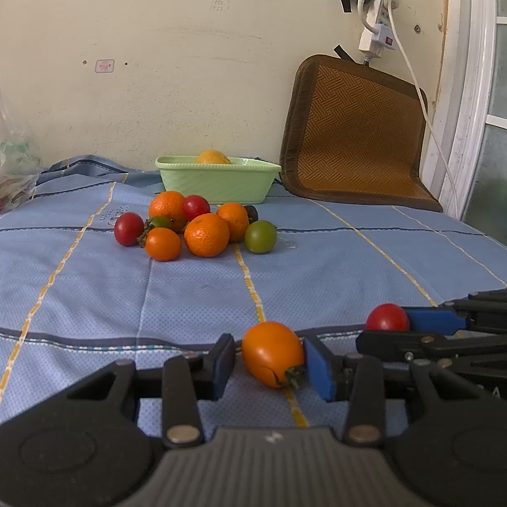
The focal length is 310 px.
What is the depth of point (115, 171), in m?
0.46
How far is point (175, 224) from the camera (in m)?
0.27
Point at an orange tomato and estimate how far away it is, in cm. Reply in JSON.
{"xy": [273, 356], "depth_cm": 13.5}
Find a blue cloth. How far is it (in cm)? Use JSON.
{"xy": [40, 299], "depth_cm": 16.7}
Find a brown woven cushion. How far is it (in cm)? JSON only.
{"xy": [353, 133], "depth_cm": 57.3}
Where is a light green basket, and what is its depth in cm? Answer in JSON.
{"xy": [246, 180], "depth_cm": 38.5}
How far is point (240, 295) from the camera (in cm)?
21.2
